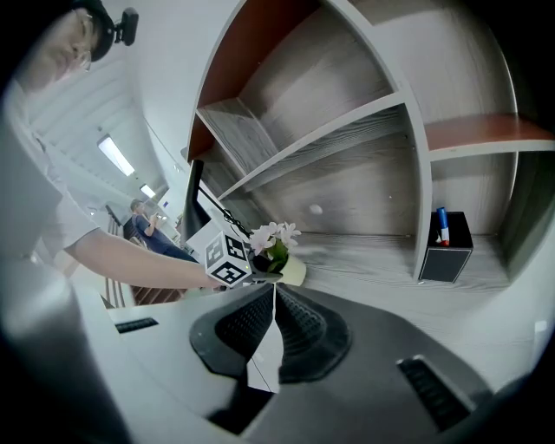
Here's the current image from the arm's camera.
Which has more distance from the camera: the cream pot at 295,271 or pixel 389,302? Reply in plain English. Checking pixel 389,302 against the cream pot at 295,271, the farther from the camera turns out to be the cream pot at 295,271.
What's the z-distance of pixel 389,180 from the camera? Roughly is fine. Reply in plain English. In this image, the depth of pixel 389,180 is roughly 231mm.
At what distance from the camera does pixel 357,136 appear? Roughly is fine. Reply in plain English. From the look of it, pixel 357,136 is 202mm from the camera.
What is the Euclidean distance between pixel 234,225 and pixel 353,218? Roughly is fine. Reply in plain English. Pixel 353,218 lies at a distance from pixel 234,225 of about 458mm.
